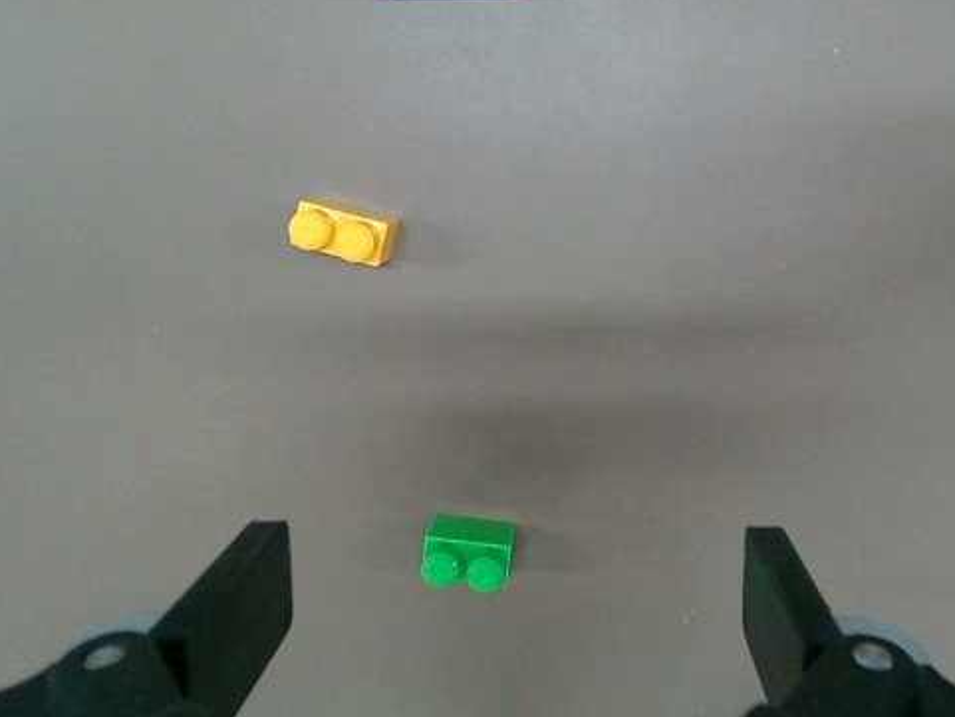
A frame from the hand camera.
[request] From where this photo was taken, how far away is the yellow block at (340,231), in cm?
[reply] Depth: 51.4 cm.
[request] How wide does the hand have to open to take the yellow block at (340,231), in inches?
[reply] Something like 1.4 in.
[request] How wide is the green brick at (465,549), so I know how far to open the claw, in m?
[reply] Maybe 0.044 m.
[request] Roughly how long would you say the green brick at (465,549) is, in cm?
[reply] around 6.2 cm
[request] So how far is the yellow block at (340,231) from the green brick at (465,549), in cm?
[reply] It's about 24.1 cm.
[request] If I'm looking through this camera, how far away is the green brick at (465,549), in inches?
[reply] Approximately 21.5 in.
